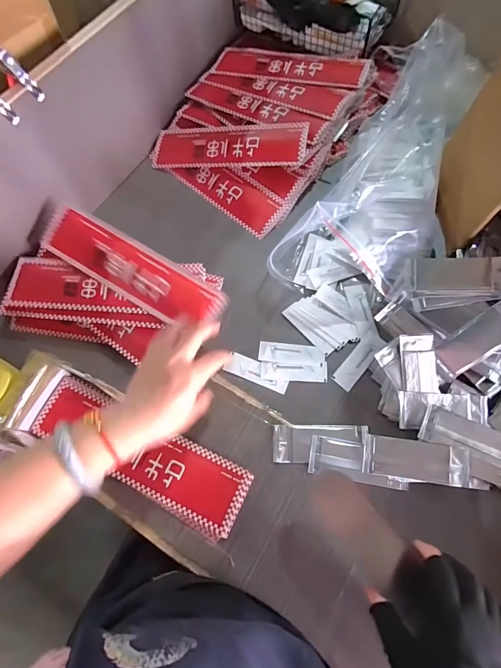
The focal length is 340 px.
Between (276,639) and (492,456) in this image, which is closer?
(276,639)

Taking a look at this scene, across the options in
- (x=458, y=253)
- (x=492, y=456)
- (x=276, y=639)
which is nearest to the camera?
(x=276, y=639)

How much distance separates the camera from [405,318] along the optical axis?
18.67 inches

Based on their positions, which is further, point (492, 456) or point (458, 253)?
point (458, 253)

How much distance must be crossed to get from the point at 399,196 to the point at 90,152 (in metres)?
0.473

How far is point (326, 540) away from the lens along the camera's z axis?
411 millimetres

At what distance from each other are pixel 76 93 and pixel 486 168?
540 millimetres

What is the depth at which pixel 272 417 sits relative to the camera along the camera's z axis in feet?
1.516

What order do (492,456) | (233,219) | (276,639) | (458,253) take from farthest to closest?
1. (233,219)
2. (458,253)
3. (492,456)
4. (276,639)

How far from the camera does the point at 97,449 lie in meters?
0.301

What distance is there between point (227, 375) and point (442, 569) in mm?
309

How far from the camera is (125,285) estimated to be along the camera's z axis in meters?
0.472

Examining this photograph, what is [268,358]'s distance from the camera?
0.490 metres

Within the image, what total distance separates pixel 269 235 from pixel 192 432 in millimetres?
333

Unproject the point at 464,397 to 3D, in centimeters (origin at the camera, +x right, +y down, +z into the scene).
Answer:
(28.1, 8.3, 45.2)

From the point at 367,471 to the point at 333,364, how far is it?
14.3 cm

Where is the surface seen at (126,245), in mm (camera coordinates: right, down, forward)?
(-170, -121, 472)

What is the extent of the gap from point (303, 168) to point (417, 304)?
11.21 inches

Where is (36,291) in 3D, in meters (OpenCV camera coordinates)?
(-0.309, -0.061, 0.495)

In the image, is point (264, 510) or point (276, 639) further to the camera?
point (264, 510)

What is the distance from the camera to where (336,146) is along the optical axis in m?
0.613

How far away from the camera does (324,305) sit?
0.511m

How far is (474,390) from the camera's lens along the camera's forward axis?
452 mm
